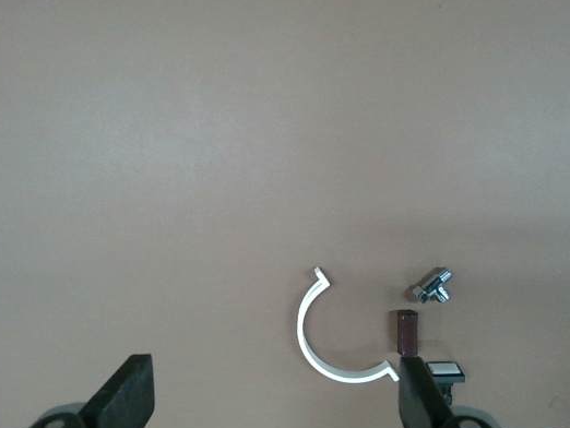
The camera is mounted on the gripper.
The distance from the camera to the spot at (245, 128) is 601 millimetres.
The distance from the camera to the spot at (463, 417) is 106 millimetres.
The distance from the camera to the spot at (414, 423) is 132 millimetres.
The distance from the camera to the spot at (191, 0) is 591 millimetres.
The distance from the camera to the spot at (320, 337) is 621 millimetres.
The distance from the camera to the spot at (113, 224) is 622 millimetres.
